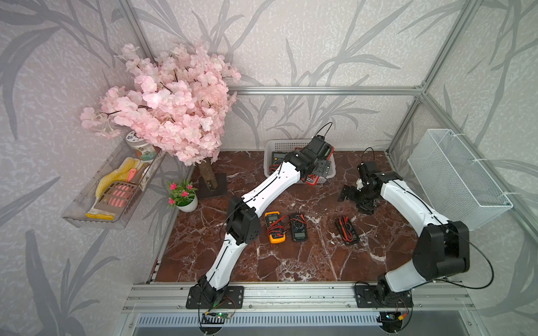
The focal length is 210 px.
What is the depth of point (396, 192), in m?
0.570
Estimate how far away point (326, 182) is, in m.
1.069
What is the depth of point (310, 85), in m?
0.970
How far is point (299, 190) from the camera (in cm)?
105.5
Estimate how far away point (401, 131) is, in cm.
112.9
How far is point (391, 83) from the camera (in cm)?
96.3
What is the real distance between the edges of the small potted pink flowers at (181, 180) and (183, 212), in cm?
14.6
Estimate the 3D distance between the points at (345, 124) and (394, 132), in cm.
29.6
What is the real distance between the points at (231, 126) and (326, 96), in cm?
53.3
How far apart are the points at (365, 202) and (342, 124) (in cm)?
53.8
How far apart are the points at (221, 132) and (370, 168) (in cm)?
56.4
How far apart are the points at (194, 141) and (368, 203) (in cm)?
63.7
